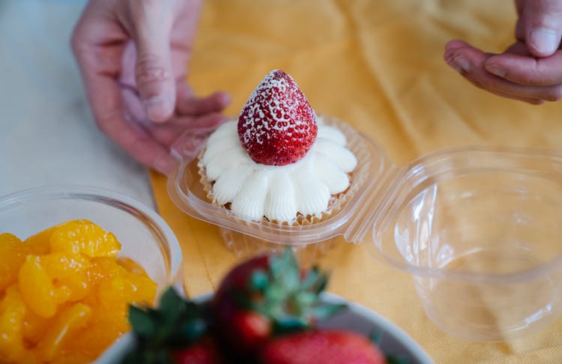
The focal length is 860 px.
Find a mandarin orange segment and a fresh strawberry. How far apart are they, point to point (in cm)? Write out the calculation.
Mandarin orange segment: at (84, 240), depth ~ 35.3 cm
Fresh strawberry: at (267, 301), depth ~ 27.0 cm
Gap in the image plane ~ 7.8 cm
Depth gap = 35.3 - 27.0 = 8.3 cm
Total distance = sqrt(gap in the image plane**2 + depth gap**2) = sqrt(7.8**2 + 8.3**2) = 11.4 cm
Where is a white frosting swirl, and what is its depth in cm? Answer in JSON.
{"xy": [276, 180], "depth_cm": 40.1}
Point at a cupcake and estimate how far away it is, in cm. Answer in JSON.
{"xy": [278, 158], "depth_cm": 40.0}
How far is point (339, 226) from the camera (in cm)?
39.1
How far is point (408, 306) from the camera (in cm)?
38.8
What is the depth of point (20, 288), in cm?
33.6
